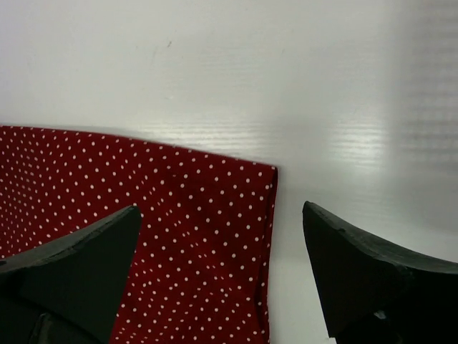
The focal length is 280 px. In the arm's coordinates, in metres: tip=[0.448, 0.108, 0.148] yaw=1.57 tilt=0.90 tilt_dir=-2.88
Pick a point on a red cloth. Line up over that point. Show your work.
Red cloth: at (196, 288)
Where the gripper would land: (261, 193)
Gap right in the picture ≈ -0.065 m
Gap up in the picture ≈ -0.093 m
Picture right, in the arm's axes = (cos(yaw), sin(yaw)) = (cos(1.57), sin(1.57)) = (0.001, 1.000)
Picture up, in the arm's axes = (-sin(yaw), cos(yaw)) = (-1.000, 0.001)
Move = gap right × picture right + gap up × picture up = -0.065 × (0.001, 1.000) + (-0.093) × (-1.000, 0.001) = (0.093, -0.065) m
New position = tip + move = (0.448, 0.108) + (0.093, -0.065) = (0.541, 0.043) m
Distance to move = √(0.093² + (-0.065)²) = 0.113 m
Lined up before the move (within 0.02 m)? 0.113 ≥ 0.02, so no
